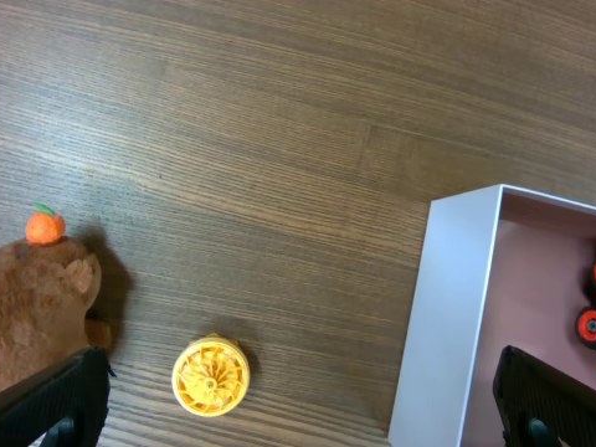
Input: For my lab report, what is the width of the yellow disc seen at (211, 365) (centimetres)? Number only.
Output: 5
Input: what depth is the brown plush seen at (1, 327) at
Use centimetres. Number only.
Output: 20
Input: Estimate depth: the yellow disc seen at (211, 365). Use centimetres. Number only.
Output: 27
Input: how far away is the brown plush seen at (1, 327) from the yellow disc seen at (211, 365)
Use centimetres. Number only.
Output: 12
